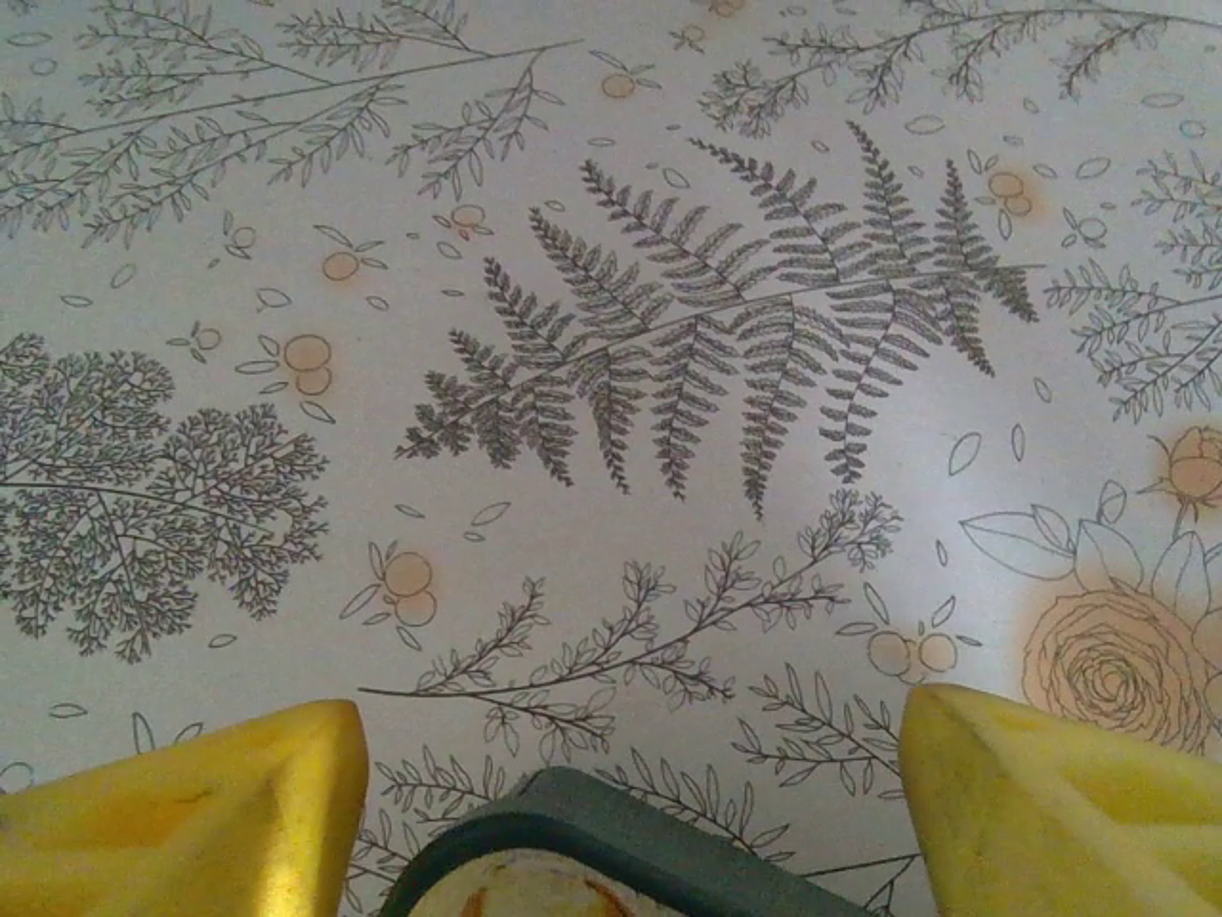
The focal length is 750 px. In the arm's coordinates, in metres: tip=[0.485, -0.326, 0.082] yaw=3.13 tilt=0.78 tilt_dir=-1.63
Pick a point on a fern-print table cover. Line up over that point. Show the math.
Fern-print table cover: at (621, 390)
Spot straight below the gripper: (617, 722)
Offset right in the image ≈ 0.002 m
Offset up in the image ≈ 0.074 m
Image right, in the arm's axes = (cos(yaw), sin(yaw)) = (cos(3.13), sin(3.13)) = (-1.000, 0.012)
Image up, in the arm's axes = (-sin(yaw), cos(yaw)) = (-0.012, -1.000)
Move = offset right × image right + offset up × image up = 0.002 × (-1.000, 0.012) + 0.074 × (-0.012, -1.000) = (-0.003, -0.074) m
Target = tip + move = (0.485, -0.326) + (-0.003, -0.074) = (0.482, -0.400) m
Length of the move = √((-0.003)² + (-0.074)²) = 0.074 m
Lined up to begin with (within 0.02 m)? 0.074 ≥ 0.02, so no
